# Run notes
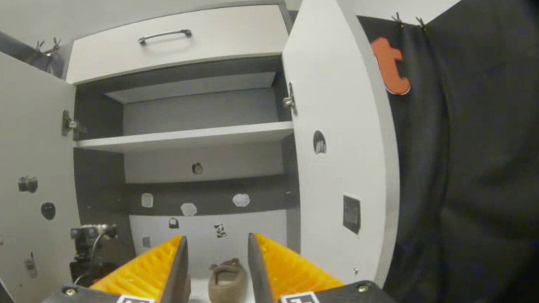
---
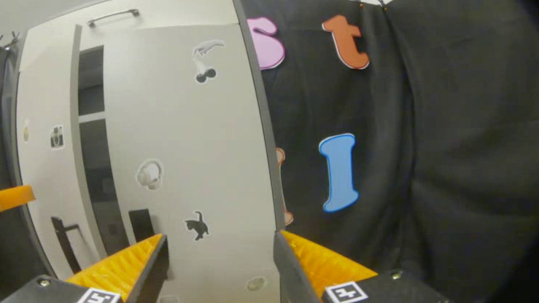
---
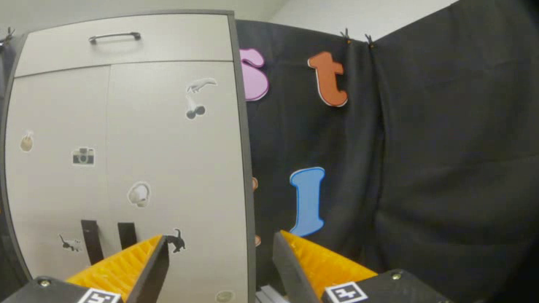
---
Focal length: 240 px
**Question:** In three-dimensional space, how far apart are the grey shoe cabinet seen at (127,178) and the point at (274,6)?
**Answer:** 256.4cm

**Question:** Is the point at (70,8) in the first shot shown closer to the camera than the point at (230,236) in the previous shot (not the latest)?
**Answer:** no

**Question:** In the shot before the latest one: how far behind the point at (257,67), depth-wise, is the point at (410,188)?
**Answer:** 54.1cm

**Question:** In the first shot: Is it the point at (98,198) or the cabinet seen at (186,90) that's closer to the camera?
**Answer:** the point at (98,198)

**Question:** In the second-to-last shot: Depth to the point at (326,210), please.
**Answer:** 90.3cm

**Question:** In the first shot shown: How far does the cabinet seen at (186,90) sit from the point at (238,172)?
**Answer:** 32.2cm

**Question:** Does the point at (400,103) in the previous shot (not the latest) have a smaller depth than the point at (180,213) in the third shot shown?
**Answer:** no

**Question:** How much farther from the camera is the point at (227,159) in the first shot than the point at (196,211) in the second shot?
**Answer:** 34.0cm

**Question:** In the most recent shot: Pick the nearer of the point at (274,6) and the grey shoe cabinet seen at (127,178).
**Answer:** the grey shoe cabinet seen at (127,178)

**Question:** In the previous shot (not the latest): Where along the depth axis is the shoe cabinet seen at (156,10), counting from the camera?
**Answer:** 37.2cm

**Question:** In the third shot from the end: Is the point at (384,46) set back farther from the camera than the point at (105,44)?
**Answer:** yes

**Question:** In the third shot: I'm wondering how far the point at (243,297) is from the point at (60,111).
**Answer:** 59.9cm

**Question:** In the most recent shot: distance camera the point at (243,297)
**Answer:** 43.3cm

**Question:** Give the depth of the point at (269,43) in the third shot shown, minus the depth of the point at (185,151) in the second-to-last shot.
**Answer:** 55.1cm

